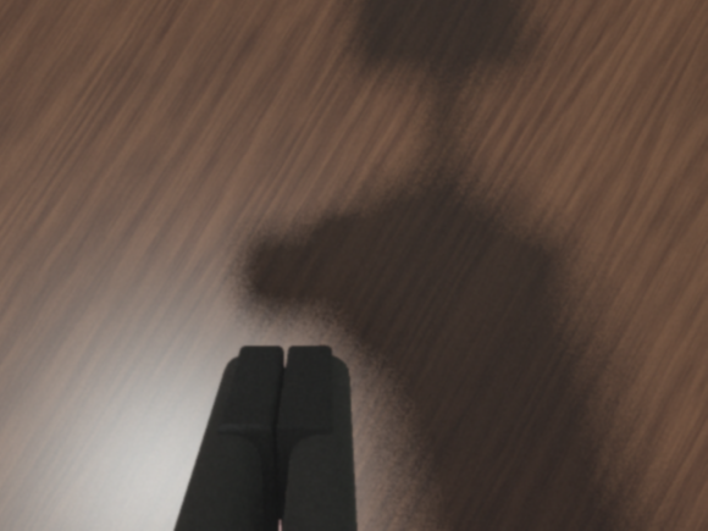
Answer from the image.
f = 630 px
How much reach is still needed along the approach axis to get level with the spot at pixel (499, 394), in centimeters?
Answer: About 9.6 cm.
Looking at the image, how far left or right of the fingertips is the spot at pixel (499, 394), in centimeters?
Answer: 7.3 cm to the right.
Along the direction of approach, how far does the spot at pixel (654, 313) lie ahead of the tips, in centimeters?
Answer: About 11.3 cm.
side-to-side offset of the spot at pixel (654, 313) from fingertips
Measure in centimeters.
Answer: 13.5 cm to the right.
